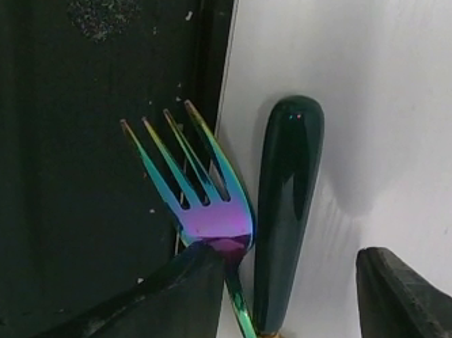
Input: A crop window starts centred on the image; to bring it closer to the black handle, should it slide right or left? Return JSON.
Output: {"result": "right"}
Input: Would shoving the black handle leftward bring it closer to the middle of the picture? Return JSON.
Output: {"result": "yes"}
